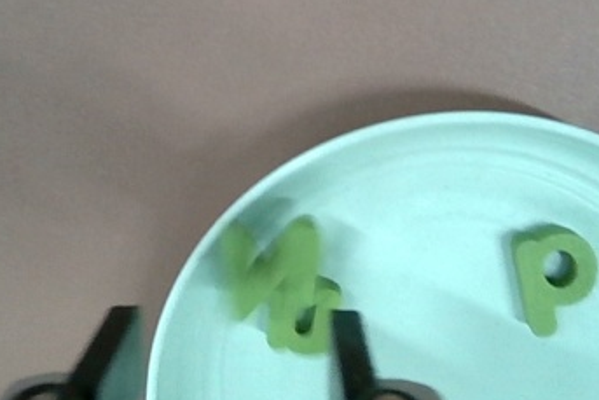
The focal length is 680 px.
(1) How far to the left or right of where the gripper is pointing is the green plate at pixel (446, 206), in millimeters? Just the number. Use signs: + is right.
Solution: 65
